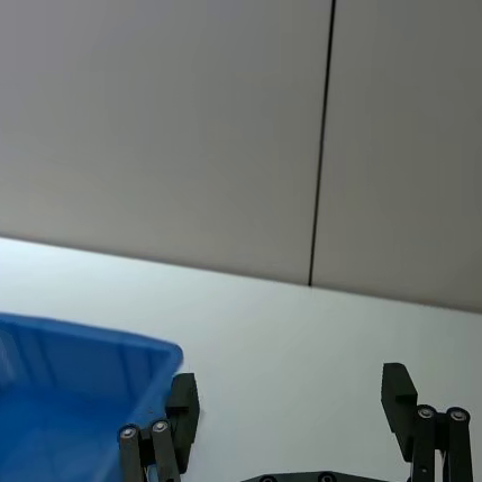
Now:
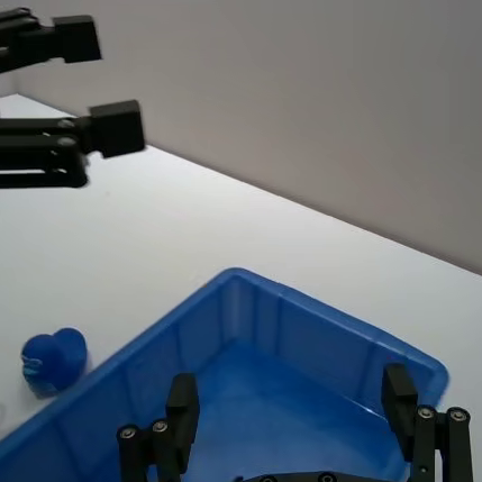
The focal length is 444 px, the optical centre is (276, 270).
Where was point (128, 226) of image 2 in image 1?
out of view
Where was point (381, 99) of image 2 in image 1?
[125, 146]
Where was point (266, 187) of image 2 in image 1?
[50, 242]
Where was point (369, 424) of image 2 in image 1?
hidden
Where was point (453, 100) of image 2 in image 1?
[180, 139]
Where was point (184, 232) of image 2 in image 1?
out of view
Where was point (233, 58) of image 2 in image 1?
out of view
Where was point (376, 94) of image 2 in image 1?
[120, 143]
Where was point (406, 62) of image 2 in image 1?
[135, 113]
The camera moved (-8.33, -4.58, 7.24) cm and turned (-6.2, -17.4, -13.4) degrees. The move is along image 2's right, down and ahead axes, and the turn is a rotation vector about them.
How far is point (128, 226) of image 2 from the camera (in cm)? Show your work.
Same point in image 1: out of view, so can't triangulate
Depth ~ 51.8 cm
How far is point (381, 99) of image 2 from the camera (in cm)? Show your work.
Same point in image 1: (125, 146)
Lens distortion: small
With the camera's turn undone = (125, 146) rotated by (6.2, 17.4, 13.4) degrees = (299, 83)
Disparity in x = 299 - 381 = -82 px
Pixels from centre = 299 - 276 = 23 px
Depth = (focal length * move right - pixels from centre * move ahead) / disparity = (444 * (-8.33) - 23 * 7.24) / (-82) = (-3698.52 - 166.52) / (-82) = -3865.04 / (-82) = 47.1 cm
